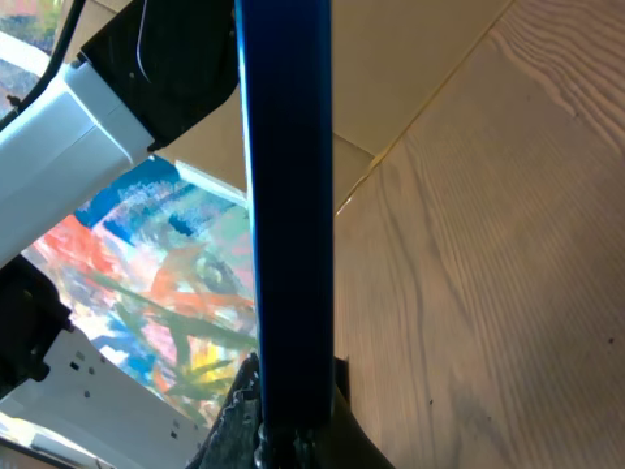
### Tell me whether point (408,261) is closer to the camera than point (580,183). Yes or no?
No

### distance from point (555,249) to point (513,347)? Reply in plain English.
They're about 90mm apart.

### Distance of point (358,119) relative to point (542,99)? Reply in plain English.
About 330mm apart.

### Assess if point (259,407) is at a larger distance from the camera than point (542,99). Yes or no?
No

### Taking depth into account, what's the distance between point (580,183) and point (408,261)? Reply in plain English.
The distance is about 226mm.

